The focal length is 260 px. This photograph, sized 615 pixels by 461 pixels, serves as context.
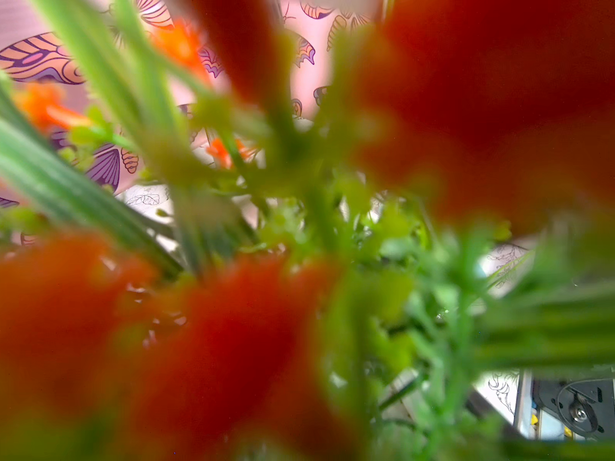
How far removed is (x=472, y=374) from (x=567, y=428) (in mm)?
348

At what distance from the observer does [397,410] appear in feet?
0.216

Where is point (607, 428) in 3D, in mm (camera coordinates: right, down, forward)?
(310, 191, 262)

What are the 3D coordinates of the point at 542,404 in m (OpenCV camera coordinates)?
(0.258, 0.179, 0.280)

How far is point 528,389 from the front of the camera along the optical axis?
29.1 cm

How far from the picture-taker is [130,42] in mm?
78

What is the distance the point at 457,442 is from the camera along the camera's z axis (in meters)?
0.064

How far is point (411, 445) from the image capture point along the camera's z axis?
0.212 ft

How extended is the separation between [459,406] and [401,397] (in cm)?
2.0

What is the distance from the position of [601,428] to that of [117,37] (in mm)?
474

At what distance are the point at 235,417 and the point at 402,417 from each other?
43 mm

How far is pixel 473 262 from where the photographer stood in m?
0.062

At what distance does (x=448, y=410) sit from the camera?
0.231 ft

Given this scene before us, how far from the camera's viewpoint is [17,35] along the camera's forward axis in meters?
0.383

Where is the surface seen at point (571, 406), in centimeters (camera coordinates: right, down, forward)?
(28.7, 17.9, 27.7)

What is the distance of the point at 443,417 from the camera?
0.229 ft

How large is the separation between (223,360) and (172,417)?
0.037 feet

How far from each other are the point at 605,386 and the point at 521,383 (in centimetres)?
8.8
